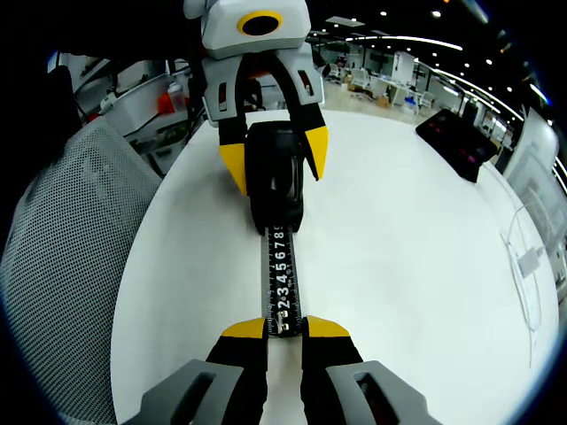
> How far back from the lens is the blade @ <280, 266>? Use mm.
141 mm.
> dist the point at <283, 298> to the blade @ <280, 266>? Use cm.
2.6 cm.
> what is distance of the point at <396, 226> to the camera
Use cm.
17.1 cm.
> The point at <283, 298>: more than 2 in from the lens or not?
Yes.
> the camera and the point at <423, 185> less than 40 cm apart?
Yes.
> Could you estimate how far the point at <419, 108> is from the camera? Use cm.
266.3 cm.
